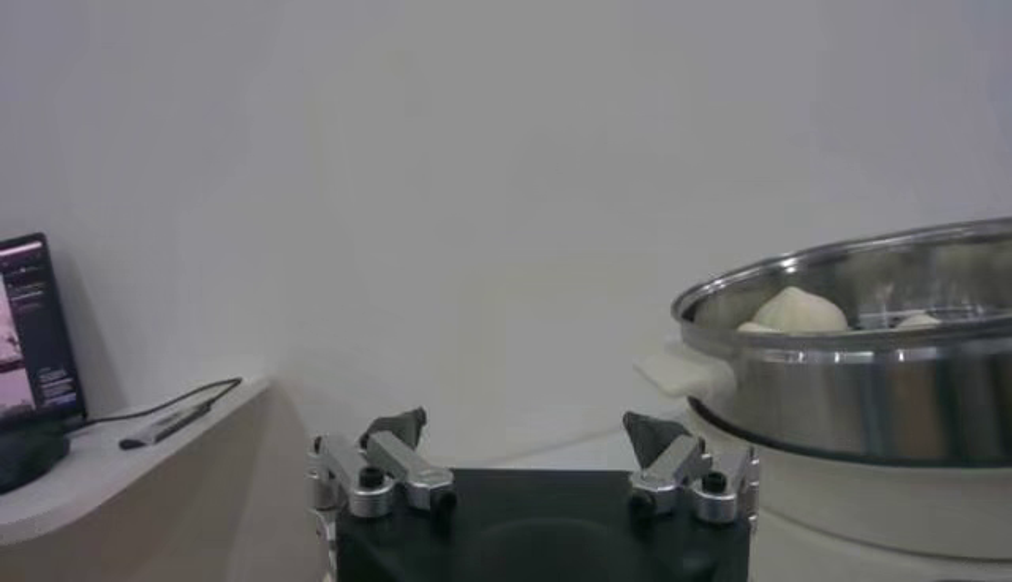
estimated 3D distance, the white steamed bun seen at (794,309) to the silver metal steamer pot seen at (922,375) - 20 cm.
